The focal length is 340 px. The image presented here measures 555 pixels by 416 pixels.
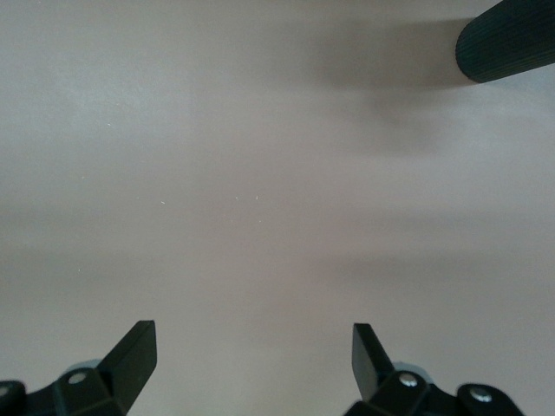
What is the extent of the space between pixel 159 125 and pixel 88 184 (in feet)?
0.49

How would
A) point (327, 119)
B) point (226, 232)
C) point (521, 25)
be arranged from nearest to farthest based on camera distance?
point (521, 25) < point (327, 119) < point (226, 232)

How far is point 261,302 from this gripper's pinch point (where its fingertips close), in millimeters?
432

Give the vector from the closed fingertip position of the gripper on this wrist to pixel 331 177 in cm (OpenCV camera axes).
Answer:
(9.4, -11.1, 37.7)

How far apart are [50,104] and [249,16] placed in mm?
331

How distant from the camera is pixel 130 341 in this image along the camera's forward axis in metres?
0.13

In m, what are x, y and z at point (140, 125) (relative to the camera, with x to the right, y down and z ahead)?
(-0.217, -0.131, 0.518)

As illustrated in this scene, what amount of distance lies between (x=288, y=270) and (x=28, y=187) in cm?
44.4

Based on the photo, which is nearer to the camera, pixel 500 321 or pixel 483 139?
pixel 483 139

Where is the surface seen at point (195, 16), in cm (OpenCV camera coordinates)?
(-12.4, -28.4, 48.9)

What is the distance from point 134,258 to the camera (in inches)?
22.14

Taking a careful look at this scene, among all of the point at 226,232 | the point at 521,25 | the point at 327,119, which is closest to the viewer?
the point at 521,25

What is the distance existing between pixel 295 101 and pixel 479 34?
10.25 inches

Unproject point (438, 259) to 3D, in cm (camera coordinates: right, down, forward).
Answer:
(27.2, 8.6, 57.2)

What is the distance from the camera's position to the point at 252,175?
53.7 centimetres

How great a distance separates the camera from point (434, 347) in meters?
0.61

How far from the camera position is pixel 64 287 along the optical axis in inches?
22.47

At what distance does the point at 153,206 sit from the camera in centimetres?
54.5

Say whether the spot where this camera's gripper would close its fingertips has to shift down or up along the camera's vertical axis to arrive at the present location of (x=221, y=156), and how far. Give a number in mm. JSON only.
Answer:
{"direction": "up", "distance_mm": 143}

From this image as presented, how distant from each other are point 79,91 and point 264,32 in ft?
0.97

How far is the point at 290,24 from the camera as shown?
493mm

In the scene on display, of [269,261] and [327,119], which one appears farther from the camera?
[269,261]

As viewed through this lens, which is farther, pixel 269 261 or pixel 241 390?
pixel 241 390

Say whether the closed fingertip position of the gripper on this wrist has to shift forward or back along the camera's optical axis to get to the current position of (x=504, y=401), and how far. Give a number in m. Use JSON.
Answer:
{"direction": "back", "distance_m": 0.070}

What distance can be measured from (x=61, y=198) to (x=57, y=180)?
2.8cm

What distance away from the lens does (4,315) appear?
1.897ft

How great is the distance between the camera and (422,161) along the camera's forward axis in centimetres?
53.8
